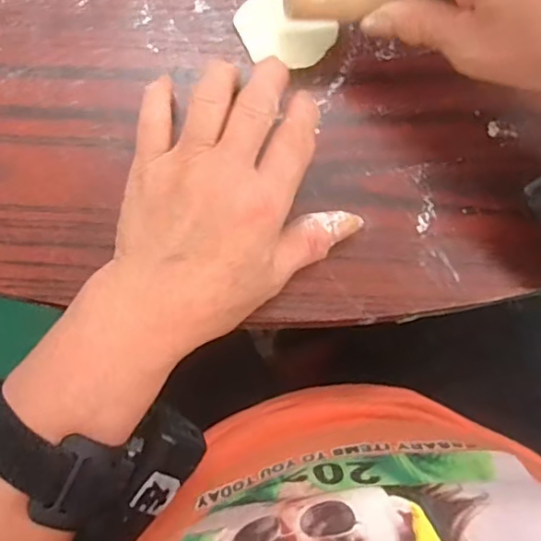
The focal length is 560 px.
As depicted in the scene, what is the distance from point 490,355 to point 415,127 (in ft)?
0.725

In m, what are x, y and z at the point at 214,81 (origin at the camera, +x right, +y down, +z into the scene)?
(-0.026, -0.089, 0.253)

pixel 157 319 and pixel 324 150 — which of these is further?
pixel 324 150

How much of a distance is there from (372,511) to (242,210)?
0.120 m

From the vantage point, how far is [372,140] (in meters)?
0.295

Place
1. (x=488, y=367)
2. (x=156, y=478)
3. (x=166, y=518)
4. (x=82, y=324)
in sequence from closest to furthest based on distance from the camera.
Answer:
(x=82, y=324)
(x=156, y=478)
(x=166, y=518)
(x=488, y=367)

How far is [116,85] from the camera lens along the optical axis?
0.925ft

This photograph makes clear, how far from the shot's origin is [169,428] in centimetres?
27.8

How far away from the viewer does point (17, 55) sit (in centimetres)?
27.4

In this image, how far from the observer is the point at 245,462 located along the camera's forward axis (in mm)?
366

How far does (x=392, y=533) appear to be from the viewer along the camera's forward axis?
220 mm

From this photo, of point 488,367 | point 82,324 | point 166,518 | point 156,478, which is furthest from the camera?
point 488,367

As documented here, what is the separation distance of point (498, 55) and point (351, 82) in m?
0.084

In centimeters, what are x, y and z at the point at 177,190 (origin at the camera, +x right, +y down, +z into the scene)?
(-4.1, -3.5, 23.9)

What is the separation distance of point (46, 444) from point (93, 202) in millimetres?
117

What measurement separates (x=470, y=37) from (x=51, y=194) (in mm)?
208

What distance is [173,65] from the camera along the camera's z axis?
0.284 m

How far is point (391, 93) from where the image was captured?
0.976ft

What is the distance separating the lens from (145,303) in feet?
0.774

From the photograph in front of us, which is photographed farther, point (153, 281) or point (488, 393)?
point (488, 393)

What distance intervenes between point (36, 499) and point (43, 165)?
155mm

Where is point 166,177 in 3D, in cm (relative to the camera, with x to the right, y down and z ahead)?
(-4.7, -4.2, 24.2)

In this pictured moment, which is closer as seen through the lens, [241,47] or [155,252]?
[155,252]
